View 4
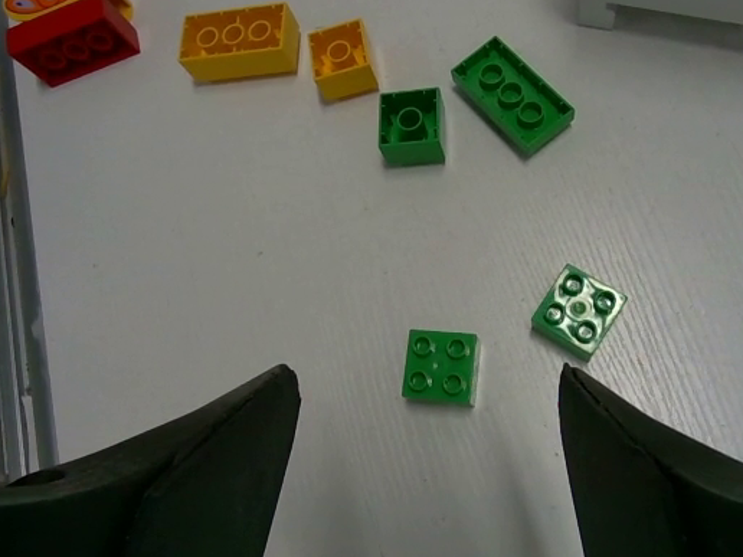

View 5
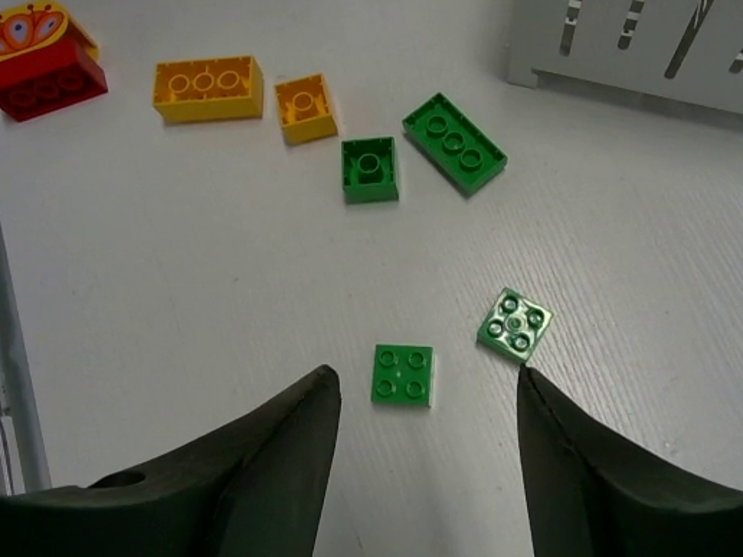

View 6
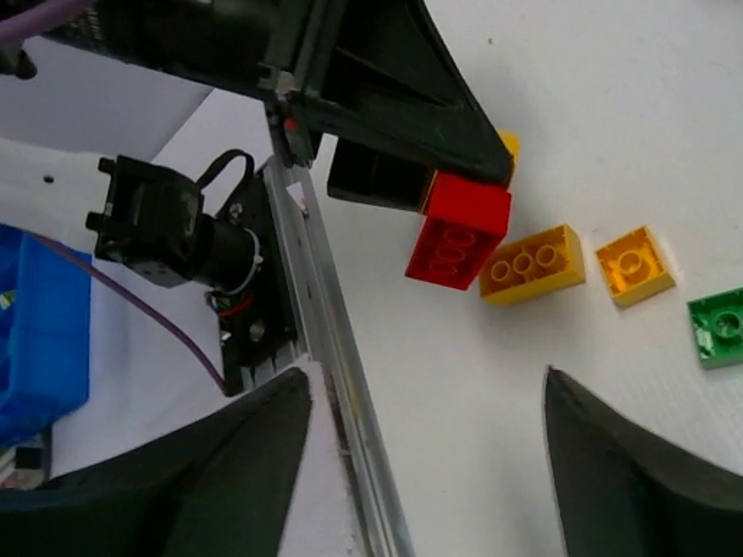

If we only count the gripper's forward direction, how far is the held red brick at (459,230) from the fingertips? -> 0.08 m
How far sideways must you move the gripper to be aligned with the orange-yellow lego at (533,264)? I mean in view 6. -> Right: 0.06 m
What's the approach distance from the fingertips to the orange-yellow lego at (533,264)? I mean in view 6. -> 0.16 m
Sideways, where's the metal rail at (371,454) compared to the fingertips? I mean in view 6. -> Left: 0.05 m
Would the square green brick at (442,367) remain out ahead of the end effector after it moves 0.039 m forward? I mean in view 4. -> Yes
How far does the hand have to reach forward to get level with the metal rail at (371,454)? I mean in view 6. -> 0.11 m
